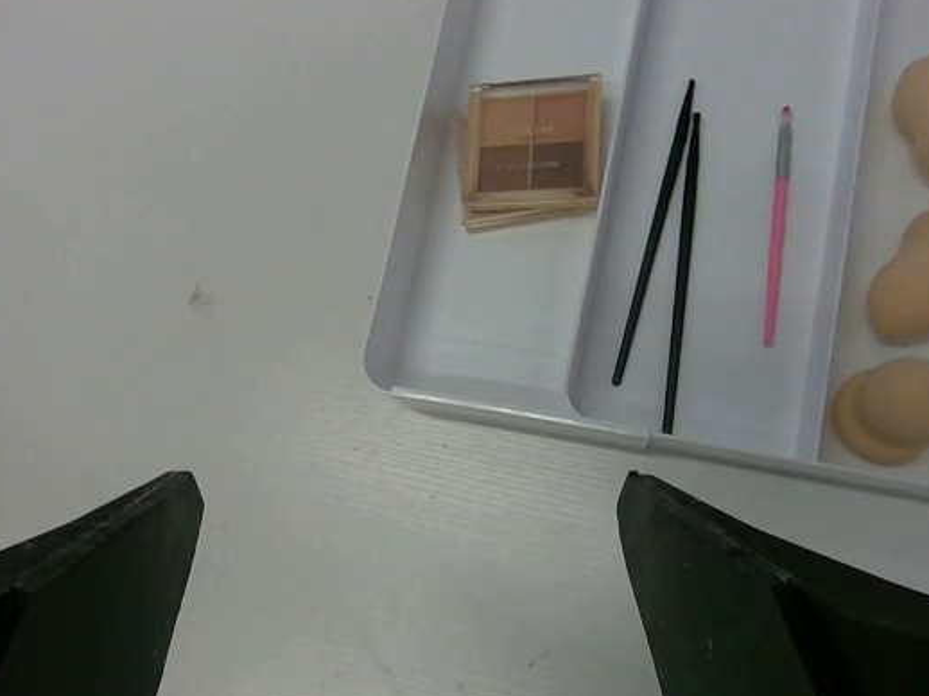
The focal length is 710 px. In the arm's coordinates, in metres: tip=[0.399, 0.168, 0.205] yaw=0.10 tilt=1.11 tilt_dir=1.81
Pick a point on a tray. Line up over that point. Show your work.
Tray: pixel (438, 347)
Where the gripper would land: (527, 524)
Offset right in the picture ≈ -0.041 m
Offset up in the picture ≈ 0.091 m
Picture right, in the arm's axes = (cos(yaw), sin(yaw)) = (cos(0.10), sin(0.10)) = (0.995, 0.100)
Picture up, in the arm's axes = (-sin(yaw), cos(yaw)) = (-0.100, 0.995)
Move = offset right × picture right + offset up × picture up = -0.041 × (0.995, 0.100) + 0.091 × (-0.100, 0.995) = (-0.050, 0.086) m
Target = tip + move = (0.399, 0.168) + (-0.050, 0.086) = (0.349, 0.254) m
Length of the move = √((-0.050)² + 0.086²) = 0.099 m
Lined up before moving (within 0.02 m)? 0.099 ≥ 0.02, so no
